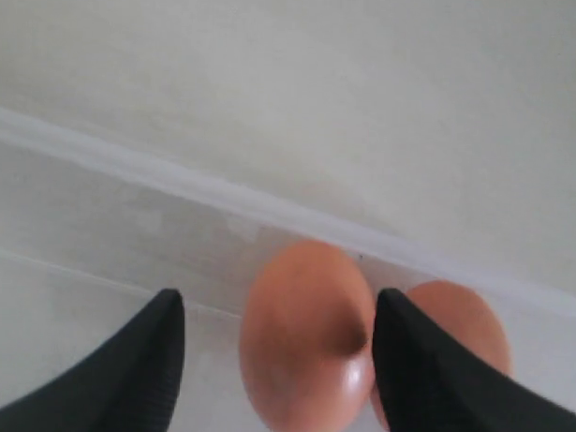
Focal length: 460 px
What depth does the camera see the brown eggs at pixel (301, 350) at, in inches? About 5in.
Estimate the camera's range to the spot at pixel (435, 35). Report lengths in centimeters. About 18cm.
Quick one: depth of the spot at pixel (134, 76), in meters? About 0.16m.
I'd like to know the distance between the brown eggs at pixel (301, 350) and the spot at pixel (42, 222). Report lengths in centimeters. About 10cm.
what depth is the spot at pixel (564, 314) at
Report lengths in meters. About 0.19m.
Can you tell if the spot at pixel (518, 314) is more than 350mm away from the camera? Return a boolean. False
